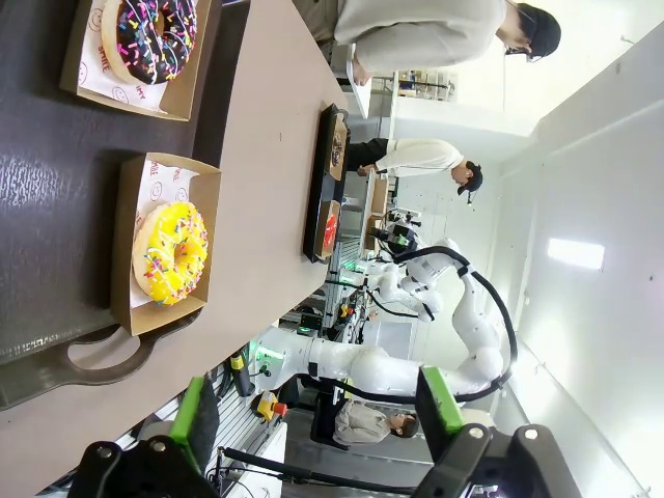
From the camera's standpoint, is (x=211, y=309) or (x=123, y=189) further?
(x=211, y=309)

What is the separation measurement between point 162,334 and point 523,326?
4211mm

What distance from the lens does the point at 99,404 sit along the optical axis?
27.5 centimetres

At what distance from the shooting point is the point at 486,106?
12.884ft

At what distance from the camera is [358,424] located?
3038 mm

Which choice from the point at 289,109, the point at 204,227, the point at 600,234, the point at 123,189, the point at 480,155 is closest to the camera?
the point at 123,189

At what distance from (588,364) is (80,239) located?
3170 mm

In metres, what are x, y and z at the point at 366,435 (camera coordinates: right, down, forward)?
(0.361, 1.555, 3.018)

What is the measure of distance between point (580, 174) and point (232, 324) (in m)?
3.613

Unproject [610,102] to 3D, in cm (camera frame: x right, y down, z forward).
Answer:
(250.0, -135.4, 242.0)

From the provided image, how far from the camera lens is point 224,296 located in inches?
20.54

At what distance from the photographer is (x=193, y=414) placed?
4.10 inches

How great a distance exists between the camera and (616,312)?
212.6 cm

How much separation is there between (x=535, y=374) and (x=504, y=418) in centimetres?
83.9

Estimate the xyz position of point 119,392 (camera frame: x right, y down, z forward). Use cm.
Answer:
(-19.5, 12.9, 30.4)

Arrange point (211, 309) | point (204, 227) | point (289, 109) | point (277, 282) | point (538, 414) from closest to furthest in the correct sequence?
point (204, 227)
point (211, 309)
point (289, 109)
point (277, 282)
point (538, 414)

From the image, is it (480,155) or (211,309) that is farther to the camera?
(480,155)

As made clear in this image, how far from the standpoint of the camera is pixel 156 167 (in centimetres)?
30.5

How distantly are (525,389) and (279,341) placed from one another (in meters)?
3.286

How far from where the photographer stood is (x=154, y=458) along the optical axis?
8.5 centimetres

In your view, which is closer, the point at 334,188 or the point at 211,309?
the point at 211,309

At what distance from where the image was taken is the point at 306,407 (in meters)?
3.491

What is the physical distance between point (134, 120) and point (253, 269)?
1.204 feet
